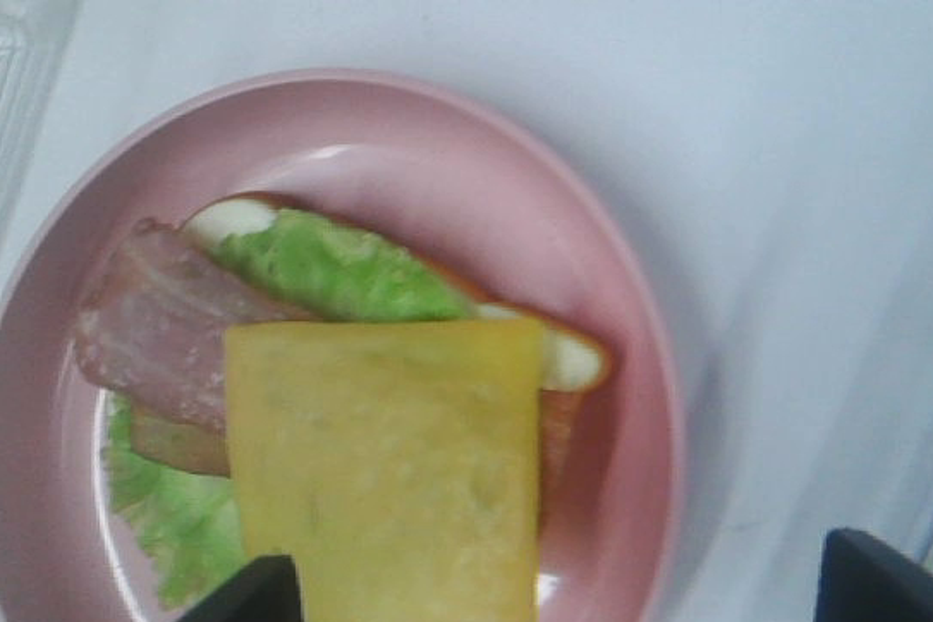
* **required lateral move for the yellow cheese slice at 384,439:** Left
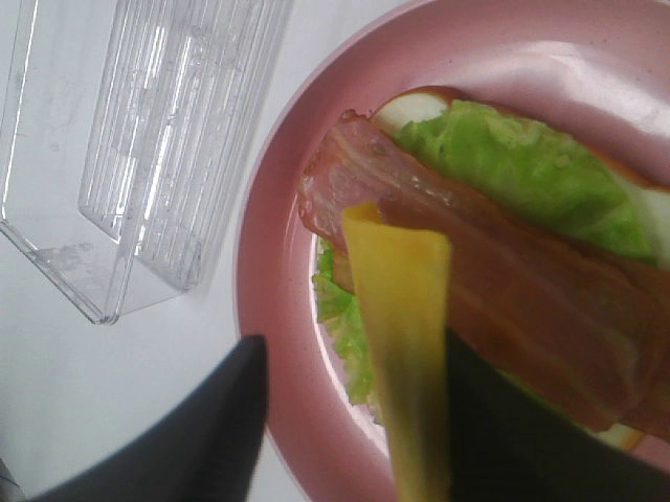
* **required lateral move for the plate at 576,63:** Right
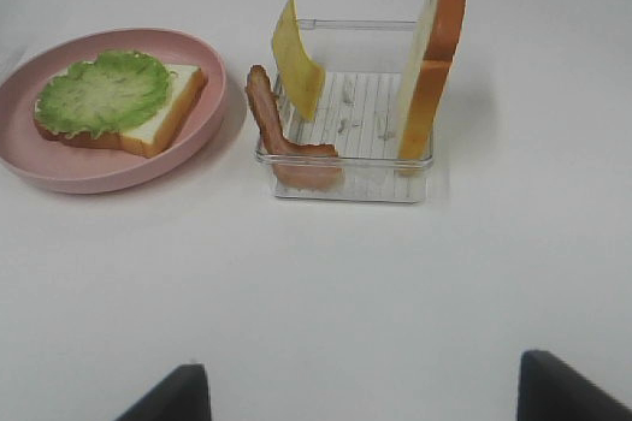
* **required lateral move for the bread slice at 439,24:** Right
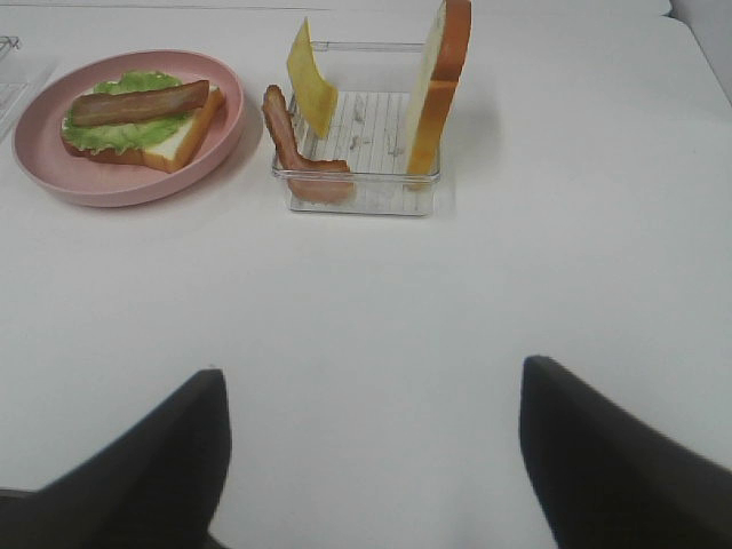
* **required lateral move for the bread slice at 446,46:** Right
